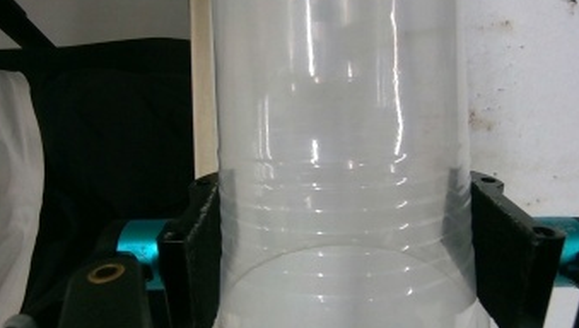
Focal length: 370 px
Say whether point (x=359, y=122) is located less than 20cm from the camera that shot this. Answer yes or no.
yes

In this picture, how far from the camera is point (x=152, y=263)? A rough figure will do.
about 7cm

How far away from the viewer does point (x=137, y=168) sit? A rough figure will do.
about 41cm

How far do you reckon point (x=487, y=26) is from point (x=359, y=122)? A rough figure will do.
about 23cm

